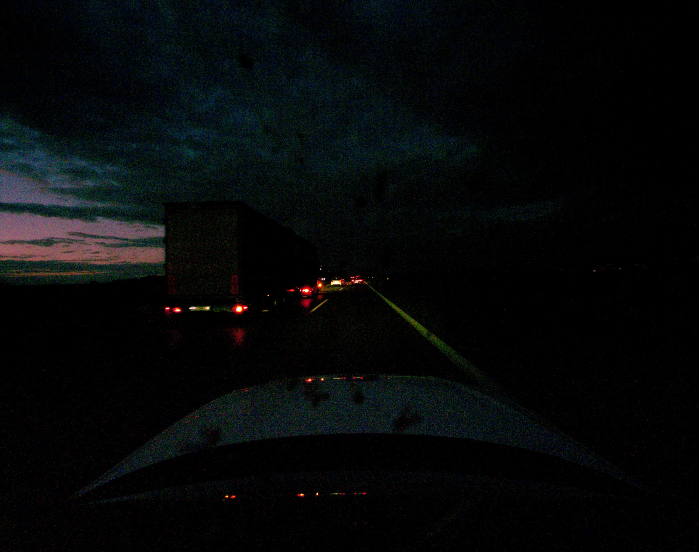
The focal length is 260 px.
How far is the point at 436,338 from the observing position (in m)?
6.16

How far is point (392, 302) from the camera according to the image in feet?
48.9

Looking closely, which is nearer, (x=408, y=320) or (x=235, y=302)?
(x=235, y=302)

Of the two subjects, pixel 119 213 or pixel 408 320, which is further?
pixel 408 320

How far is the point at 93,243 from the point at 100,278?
0.85m

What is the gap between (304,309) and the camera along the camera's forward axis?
12471 mm

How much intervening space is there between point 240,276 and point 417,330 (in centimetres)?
553

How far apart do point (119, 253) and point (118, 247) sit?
178 mm

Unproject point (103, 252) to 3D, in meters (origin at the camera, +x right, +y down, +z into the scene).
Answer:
(-6.26, -0.55, 6.54)

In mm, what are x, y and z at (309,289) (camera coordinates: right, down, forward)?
(-3349, 1139, 19609)

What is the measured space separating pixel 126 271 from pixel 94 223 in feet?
4.33

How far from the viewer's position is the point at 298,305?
1407 cm

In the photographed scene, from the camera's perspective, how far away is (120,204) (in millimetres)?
6592

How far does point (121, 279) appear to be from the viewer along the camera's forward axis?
6673mm

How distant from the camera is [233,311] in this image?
7.99 metres

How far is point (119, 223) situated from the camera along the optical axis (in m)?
6.53

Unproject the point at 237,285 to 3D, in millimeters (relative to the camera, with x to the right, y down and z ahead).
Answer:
(-3539, 324, 7896)

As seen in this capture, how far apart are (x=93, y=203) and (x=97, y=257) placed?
51.7 inches

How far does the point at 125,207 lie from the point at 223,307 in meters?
3.53

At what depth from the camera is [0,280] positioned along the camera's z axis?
8.65 meters
